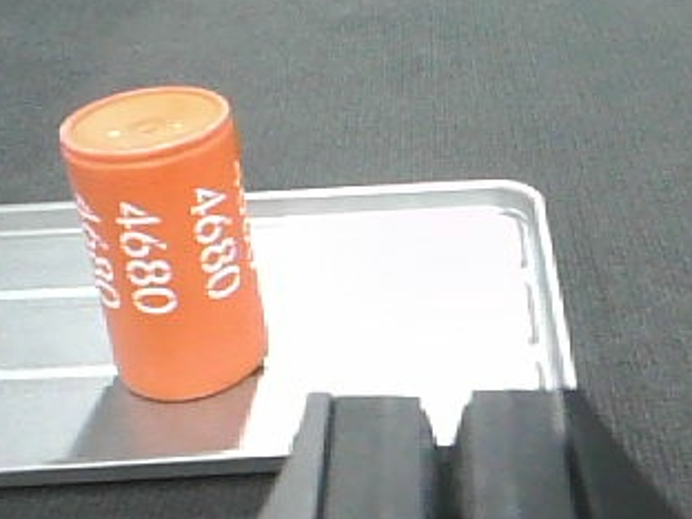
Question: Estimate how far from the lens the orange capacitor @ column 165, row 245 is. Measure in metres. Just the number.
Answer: 0.306

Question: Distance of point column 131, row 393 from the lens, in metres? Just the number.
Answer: 0.337

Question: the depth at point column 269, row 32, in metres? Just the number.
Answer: 0.591

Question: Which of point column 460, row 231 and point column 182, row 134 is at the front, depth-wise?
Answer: point column 182, row 134

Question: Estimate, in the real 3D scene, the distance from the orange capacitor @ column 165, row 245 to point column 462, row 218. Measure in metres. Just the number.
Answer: 0.135

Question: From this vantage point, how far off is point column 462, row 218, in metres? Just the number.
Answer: 0.404

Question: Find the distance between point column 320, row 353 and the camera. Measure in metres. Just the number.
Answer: 0.343

